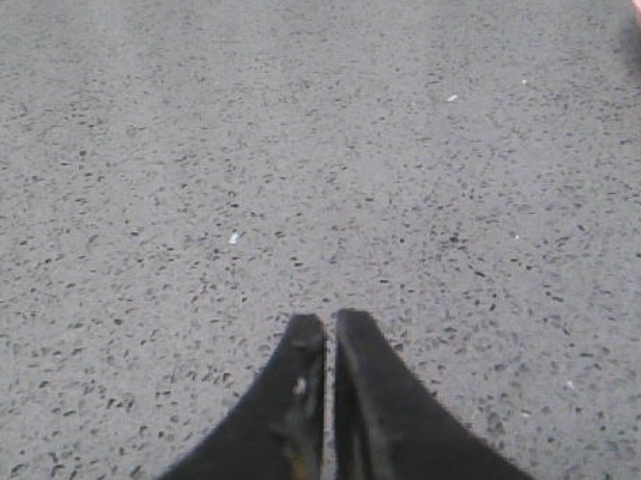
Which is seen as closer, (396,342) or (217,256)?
(396,342)

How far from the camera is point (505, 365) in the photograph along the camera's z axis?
0.573 ft

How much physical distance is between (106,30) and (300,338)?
0.334 m

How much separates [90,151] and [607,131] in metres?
0.199

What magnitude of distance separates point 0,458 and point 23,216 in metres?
0.103

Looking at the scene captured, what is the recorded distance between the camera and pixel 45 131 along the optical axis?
0.960 ft

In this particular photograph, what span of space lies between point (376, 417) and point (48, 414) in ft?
0.392

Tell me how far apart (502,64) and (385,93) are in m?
0.059

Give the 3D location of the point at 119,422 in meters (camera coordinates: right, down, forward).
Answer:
(-0.048, 0.044, 0.170)

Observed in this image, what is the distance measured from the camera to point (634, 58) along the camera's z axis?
30.4cm

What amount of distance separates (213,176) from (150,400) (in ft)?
0.333

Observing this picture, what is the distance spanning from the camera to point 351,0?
1.307ft

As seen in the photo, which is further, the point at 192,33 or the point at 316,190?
the point at 192,33

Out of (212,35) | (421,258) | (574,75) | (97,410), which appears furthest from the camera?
(212,35)

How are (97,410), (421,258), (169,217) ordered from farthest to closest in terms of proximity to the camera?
(169,217) > (421,258) > (97,410)

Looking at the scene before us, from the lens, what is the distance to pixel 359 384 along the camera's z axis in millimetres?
90

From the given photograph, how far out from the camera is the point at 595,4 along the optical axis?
35.9 cm

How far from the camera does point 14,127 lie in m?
0.298

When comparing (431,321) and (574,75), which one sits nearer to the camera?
(431,321)

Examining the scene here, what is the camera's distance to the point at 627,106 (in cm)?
27.1

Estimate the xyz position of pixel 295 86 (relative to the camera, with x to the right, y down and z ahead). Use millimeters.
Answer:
(-11, -70, 311)

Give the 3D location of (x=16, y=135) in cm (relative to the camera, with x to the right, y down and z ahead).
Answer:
(-12.8, -4.4, 29.2)

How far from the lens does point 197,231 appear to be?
22.9 centimetres
